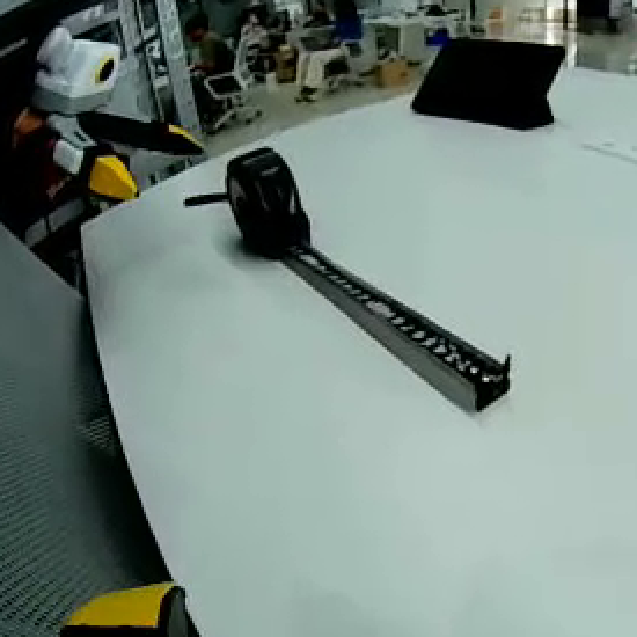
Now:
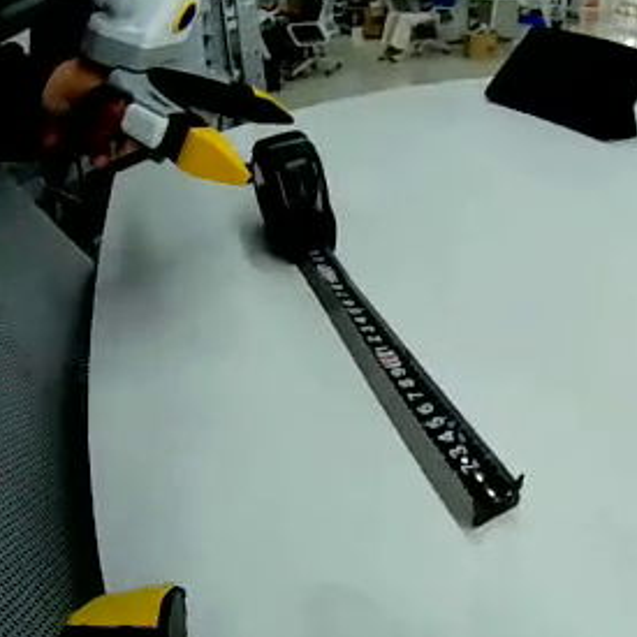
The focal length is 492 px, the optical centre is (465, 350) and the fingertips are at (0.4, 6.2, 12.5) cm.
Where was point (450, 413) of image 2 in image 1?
[439, 333]
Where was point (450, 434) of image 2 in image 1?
[443, 347]
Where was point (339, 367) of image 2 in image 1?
[334, 333]
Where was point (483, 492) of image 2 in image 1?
[479, 379]
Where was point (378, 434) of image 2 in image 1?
[379, 372]
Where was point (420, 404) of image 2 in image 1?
[413, 332]
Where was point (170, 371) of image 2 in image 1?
[179, 365]
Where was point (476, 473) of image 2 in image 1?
[470, 368]
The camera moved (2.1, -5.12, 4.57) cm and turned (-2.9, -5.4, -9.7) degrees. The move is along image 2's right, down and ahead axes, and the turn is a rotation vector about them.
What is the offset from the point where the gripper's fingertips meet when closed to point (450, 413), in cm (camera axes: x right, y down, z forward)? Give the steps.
In image 1: (439, 333)
Lens distortion: small
Without the rotation = (439, 333) rotated by (2.9, 5.4, 9.7) degrees = (491, 308)
Disparity in y = 308 − 413 = -105 px
Pixels from centre = 308 − 350 = -42 px
Depth = (focal length × move down − pixels from centre × move ahead) / disparity = (492 × (-5.12) − (-42) × 4.57) / (-105) = (-2519.04 − (-191.94)) / (-105) = -2327.1 / (-105) = 22.2 cm
Right of the camera = (x − centre x) × depth / focal length = (450 − 465) × 22.2 / 492 = -0.7 cm
Down from the camera = (y − centre y) × depth / focal length = (413 − 350) × 22.2 / 492 = 2.8 cm
Offset = (right, down, depth) − fingertips = (-0.7, 2.8, 22.2) − (0.4, 6.2, 12.5) = (-1.1, -3.4, 9.7) cm
Between the fingers? no
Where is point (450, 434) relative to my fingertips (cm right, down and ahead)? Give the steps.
In image 1: (443, 347)
Lens distortion: small
Without the rotation = (443, 347) rotated by (2.9, 5.4, 9.7) degrees = (492, 322)
Disparity in y = 322 − 434 = -112 px
Pixels from centre = 322 − 350 = -28 px
Depth = (focal length × move down − pixels from centre × move ahead) / disparity = (492 × (-5.12) − (-28) × 4.57) / (-112) = (-2519.04 − (-127.96)) / (-112) = -2391.08 / (-112) = 21.3 cm
Right of the camera = (x − centre x) × depth / focal length = (450 − 465) × 21.3 / 492 = -0.6 cm
Down from the camera = (y − centre y) × depth / focal length = (434 − 350) × 21.3 / 492 = 3.6 cm
Offset = (right, down, depth) − fingertips = (-0.6, 3.6, 21.3) − (0.4, 6.2, 12.5) = (-1.0, -2.6, 8.8) cm
Between the fingers? no
